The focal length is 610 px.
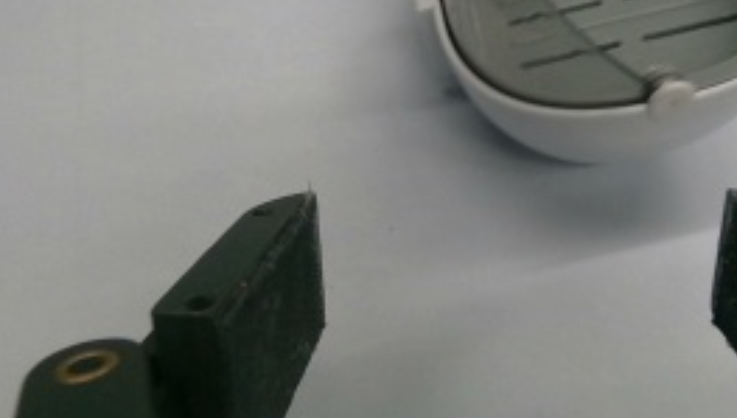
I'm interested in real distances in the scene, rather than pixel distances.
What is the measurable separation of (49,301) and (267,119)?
0.07 m

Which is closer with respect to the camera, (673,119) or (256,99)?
(673,119)

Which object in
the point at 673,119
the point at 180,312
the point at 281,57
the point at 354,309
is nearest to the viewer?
the point at 180,312

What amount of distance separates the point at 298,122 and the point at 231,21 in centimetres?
4.8

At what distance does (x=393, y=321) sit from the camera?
0.14 m

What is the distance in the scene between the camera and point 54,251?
0.16m

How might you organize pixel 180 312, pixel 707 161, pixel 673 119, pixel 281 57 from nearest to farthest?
pixel 180 312
pixel 673 119
pixel 707 161
pixel 281 57

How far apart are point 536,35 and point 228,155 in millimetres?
87

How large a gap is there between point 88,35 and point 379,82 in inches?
3.53

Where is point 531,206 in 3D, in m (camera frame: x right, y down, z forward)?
(0.044, -0.001, 0.161)

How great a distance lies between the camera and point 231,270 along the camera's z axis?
0.08 metres

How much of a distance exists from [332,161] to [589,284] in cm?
7.6

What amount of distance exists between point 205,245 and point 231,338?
0.09m

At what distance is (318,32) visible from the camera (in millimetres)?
198

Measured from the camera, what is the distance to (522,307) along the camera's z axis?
145mm

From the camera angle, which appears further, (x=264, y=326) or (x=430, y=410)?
(x=430, y=410)

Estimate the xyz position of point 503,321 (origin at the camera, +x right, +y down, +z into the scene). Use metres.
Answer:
(0.032, 0.027, 0.143)

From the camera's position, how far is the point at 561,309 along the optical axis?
0.14 metres

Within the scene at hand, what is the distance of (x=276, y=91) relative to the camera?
0.18m

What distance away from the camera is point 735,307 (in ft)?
0.29

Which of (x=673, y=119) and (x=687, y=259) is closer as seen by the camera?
(x=673, y=119)

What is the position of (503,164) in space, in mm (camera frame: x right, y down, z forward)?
(38, -13, 169)

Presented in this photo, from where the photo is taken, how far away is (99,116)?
17.9 cm
